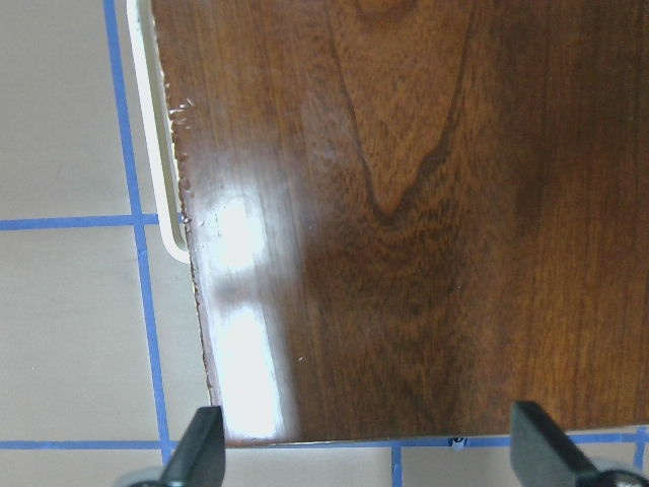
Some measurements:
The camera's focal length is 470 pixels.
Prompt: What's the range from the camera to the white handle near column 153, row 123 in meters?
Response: 0.276

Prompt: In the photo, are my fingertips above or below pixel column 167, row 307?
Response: below

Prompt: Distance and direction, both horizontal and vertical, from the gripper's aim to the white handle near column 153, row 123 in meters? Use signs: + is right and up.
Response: (-0.116, 0.115)

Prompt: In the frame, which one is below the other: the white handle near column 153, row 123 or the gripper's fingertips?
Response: the gripper's fingertips

